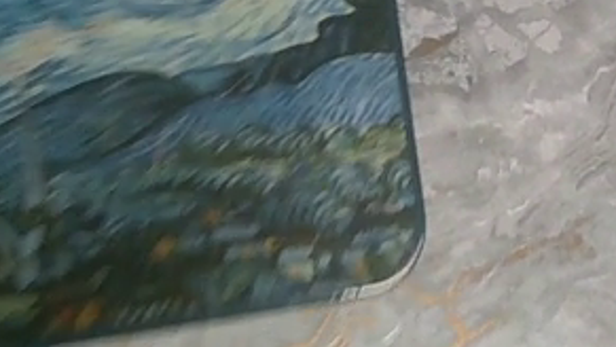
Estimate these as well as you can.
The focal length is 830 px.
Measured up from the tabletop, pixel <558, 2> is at 0 mm.
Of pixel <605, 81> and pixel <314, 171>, pixel <605, 81> is lower.
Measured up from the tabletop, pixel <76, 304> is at 75 mm.
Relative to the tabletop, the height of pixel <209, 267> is 75 mm.
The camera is 235 mm above the tabletop.
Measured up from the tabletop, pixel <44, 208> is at 75 mm.
